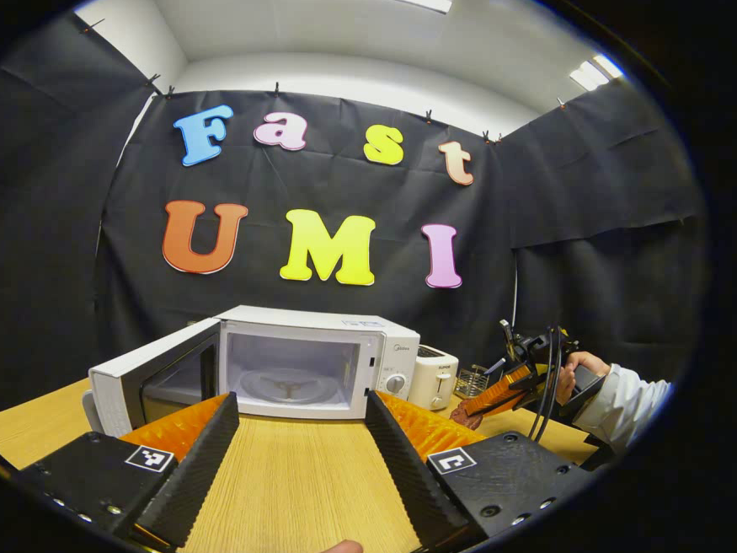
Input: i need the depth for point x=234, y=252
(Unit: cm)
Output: approx. 83.0 cm
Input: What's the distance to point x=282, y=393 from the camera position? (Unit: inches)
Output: approx. 19.6 in
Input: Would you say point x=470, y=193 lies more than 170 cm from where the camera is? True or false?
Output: false
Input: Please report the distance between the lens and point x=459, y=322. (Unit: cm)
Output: approx. 106.0 cm
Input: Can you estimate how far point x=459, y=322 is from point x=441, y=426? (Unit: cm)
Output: approx. 102.2 cm
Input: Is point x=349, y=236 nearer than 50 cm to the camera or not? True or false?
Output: false
